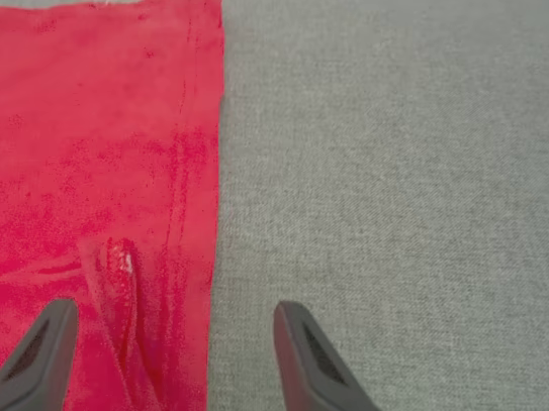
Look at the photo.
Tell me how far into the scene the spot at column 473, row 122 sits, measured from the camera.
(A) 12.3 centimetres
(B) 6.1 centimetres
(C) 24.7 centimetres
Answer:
C
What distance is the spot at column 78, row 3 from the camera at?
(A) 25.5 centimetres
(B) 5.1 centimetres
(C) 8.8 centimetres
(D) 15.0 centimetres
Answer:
A
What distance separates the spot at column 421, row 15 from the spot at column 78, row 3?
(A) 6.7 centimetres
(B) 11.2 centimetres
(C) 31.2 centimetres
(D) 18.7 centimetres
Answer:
D
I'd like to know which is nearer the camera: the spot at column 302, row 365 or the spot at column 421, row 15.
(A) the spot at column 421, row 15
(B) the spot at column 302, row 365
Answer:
B
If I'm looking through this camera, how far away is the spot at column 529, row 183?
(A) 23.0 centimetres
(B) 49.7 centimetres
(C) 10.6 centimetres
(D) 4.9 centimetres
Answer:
A
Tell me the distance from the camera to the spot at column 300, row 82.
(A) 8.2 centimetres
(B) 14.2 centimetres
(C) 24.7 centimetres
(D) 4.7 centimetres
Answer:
C
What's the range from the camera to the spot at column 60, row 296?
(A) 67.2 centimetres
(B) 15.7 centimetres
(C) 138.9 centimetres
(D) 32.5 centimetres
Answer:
B
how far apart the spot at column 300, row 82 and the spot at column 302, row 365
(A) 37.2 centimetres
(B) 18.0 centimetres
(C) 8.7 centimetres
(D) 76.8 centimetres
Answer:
B
